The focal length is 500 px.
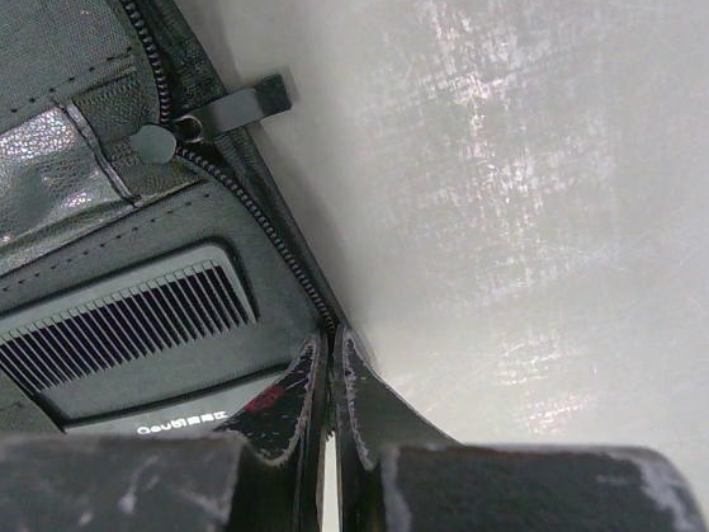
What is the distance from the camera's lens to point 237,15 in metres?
0.12

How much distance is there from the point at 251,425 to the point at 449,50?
0.10 metres

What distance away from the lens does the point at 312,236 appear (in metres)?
0.14

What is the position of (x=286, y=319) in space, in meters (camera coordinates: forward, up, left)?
(0.146, -0.016, 0.020)

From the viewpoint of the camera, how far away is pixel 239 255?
0.14 m

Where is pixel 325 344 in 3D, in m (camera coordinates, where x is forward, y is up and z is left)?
(0.132, -0.021, 0.008)

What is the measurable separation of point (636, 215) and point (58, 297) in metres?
0.16

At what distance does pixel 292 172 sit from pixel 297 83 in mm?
23

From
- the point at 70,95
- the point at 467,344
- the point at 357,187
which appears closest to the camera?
the point at 70,95

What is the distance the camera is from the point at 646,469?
0.109ft

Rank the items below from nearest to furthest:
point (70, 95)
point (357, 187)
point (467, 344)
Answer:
point (70, 95), point (357, 187), point (467, 344)

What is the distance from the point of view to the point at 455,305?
0.501ft

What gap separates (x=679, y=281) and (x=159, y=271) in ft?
0.50

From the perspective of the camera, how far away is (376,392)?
9.6 centimetres

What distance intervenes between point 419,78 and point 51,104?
0.09 meters

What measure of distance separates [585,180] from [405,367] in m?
0.08

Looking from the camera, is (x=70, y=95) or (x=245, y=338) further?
(x=245, y=338)

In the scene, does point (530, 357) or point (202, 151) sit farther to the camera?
point (530, 357)

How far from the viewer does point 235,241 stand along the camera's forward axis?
13.3 cm

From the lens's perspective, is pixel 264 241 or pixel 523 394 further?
pixel 523 394

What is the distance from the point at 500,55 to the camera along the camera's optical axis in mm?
121

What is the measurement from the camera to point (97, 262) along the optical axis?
5.27 inches

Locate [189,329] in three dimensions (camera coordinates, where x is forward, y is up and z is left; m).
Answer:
(0.144, -0.019, 0.048)
